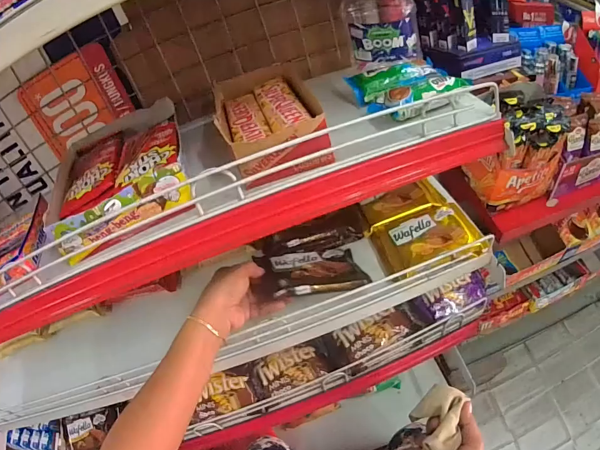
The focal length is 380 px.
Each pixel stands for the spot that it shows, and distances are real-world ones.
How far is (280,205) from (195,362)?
7.05 inches

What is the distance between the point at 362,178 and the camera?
14.94 inches

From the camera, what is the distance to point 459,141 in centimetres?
38.8

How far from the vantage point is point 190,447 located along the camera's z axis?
22.94 inches

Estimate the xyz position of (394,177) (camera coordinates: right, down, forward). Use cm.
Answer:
(9.8, -5.0, 38.8)

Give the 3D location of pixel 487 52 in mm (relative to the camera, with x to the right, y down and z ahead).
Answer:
(339, -315, 581)

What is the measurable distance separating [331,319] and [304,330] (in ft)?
0.122

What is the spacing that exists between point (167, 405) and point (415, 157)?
0.349 meters

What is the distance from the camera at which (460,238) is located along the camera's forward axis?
1.627 ft

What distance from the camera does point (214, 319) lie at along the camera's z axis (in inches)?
15.58

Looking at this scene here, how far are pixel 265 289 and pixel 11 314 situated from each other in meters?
0.314

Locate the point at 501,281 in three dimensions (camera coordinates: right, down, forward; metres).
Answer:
(0.299, 0.076, 0.506)

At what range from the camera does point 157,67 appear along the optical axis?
490 mm

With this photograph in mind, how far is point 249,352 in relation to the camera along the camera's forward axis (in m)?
0.471

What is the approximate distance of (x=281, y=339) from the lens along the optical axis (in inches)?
18.73

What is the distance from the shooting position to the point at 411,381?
954 millimetres
